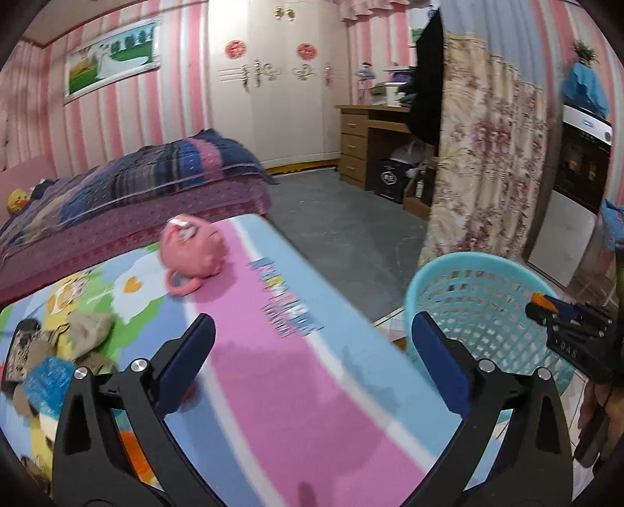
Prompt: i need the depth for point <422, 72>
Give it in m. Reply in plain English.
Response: The scene depth at point <422, 72> is 0.94 m.

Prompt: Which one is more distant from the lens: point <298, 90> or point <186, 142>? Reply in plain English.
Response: Comparing point <298, 90> with point <186, 142>, the object at greater depth is point <298, 90>.

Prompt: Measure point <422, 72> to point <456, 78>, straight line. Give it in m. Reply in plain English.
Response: The Euclidean distance from point <422, 72> to point <456, 78> measures 0.72 m.

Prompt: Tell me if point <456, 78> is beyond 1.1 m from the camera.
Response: no

